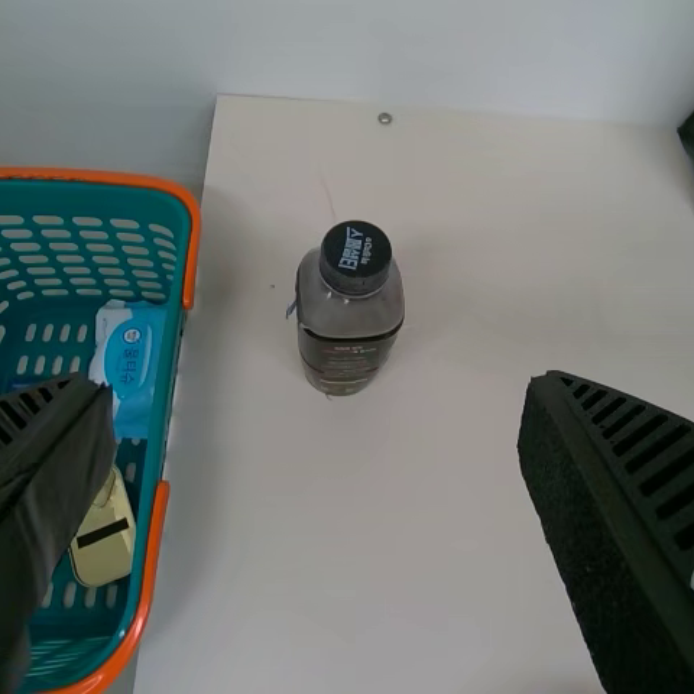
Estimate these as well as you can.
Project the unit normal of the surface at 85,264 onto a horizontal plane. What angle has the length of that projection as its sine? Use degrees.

82°

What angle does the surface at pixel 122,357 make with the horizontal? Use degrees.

5°

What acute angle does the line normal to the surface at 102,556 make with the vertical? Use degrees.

2°

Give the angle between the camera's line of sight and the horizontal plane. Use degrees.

67°

